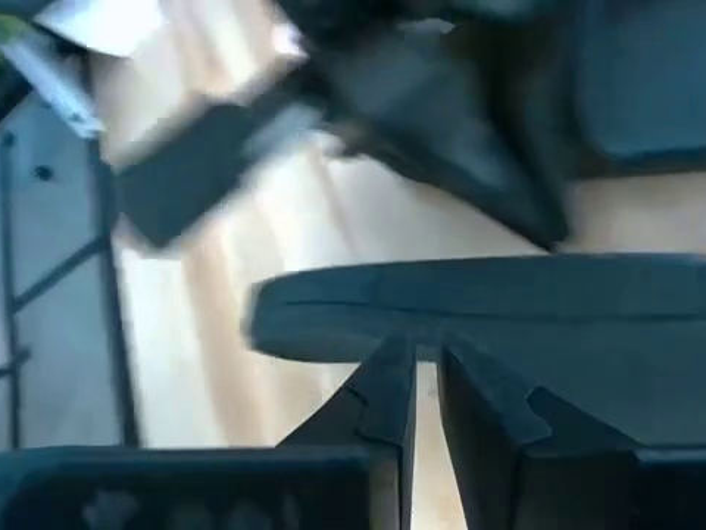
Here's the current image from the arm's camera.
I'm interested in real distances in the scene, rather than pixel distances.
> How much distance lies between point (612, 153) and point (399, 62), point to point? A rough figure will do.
Around 13 cm.
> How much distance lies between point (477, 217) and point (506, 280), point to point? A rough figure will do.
Around 10 cm.
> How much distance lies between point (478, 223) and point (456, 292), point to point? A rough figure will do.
Around 10 cm.
